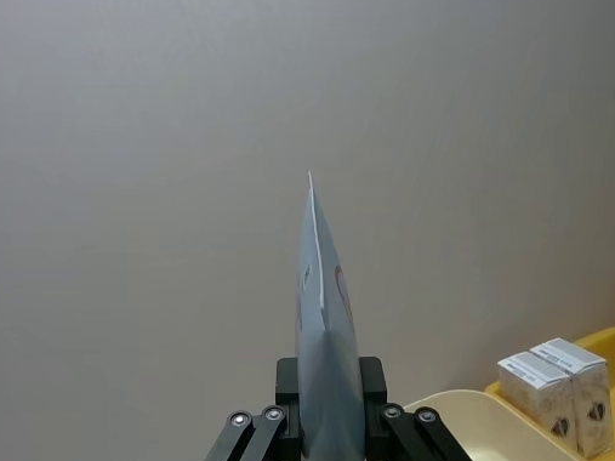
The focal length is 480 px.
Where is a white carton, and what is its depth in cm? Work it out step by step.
Position in the image: (534, 386)
Edge pixels: (529, 415), (563, 371)
Apparent span = √((563 - 529)² + (415 - 371)²) = 56 px
True span ≈ 5.1 cm
Distance from the camera = focal length · true span / apparent span = 480 · 5.1 / 56 = 43.7 cm
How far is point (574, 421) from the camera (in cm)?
44.1
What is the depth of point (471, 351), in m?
0.504
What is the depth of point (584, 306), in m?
0.523
